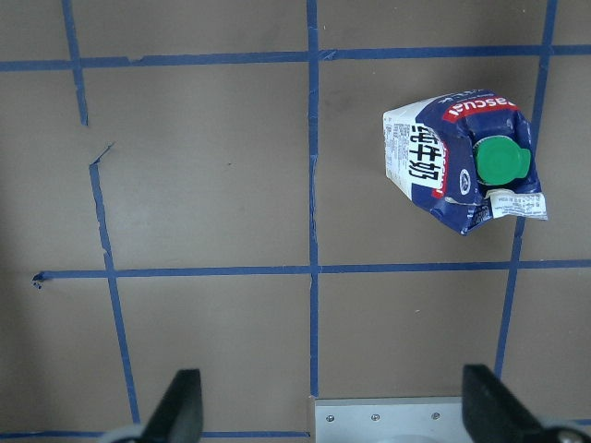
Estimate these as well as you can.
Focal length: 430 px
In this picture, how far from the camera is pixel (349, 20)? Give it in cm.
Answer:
~42.8 cm
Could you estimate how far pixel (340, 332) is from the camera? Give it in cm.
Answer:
~54.2 cm
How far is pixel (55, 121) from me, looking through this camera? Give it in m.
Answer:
~0.462 m
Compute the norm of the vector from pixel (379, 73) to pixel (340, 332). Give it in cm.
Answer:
~31.3 cm
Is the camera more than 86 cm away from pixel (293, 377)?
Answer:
Nope
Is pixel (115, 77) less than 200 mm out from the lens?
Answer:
Nope
